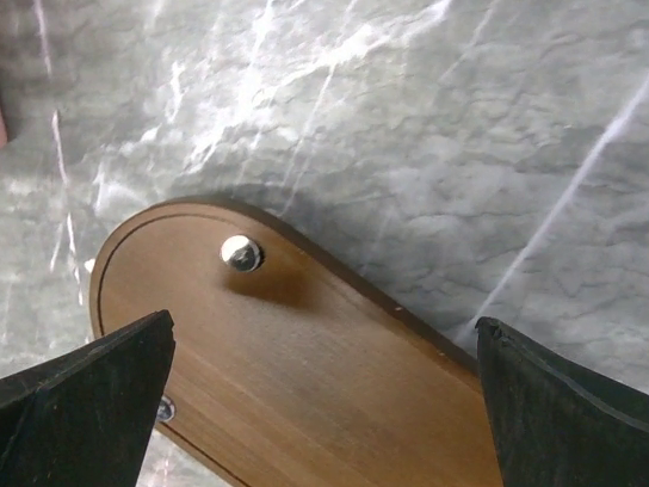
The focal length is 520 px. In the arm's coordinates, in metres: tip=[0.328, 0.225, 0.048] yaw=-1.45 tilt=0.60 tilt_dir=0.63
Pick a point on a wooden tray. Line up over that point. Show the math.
Wooden tray: pixel (326, 394)
Spot straight below the gripper: (334, 308)
Gap right in the image ≈ -0.004 m
Gap up in the image ≈ -0.032 m
Image right, in the arm's axes = (cos(yaw), sin(yaw)) = (cos(-1.45), sin(-1.45)) = (0.121, -0.993)
Image up, in the arm's axes = (-sin(yaw), cos(yaw)) = (0.993, 0.121)
Move = gap right * image right + gap up * image up = -0.004 * (0.121, -0.993) + (-0.032) * (0.993, 0.121) = (-0.032, 0.000) m
Target = tip + move = (0.328, 0.225) + (-0.032, 0.000) = (0.296, 0.225) m
Length of the move = sqrt((-0.032)^2 + 0.000^2) = 0.032 m
Lined up before the move (within 0.02 m)? 0.032 >= 0.02, so no
